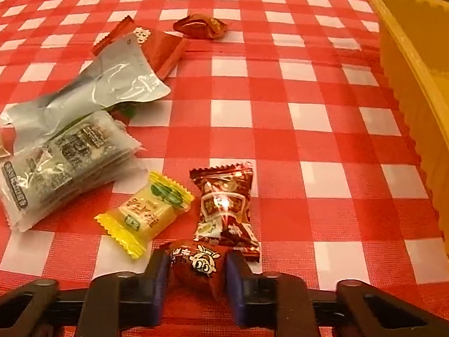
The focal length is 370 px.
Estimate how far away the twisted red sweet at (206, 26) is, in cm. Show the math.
Real size ≈ 4.8 cm
Edge pixels: (173, 24), (227, 28)
Size in pixels = √((227 - 173)² + (28 - 24)²) = 54 px
Depth = focal length × real size / size in pixels = 370 × 4.8 / 54 = 32.9 cm
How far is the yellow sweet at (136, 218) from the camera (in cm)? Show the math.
Real size ≈ 4.4 cm
Edge pixels: (115, 240), (174, 181)
Size in pixels = √((174 - 115)² + (240 - 181)²) = 83 px
Depth = focal length × real size / size in pixels = 370 × 4.4 / 83 = 19.6 cm
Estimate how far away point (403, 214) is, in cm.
18.7
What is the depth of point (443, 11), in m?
0.25
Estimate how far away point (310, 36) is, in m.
0.32
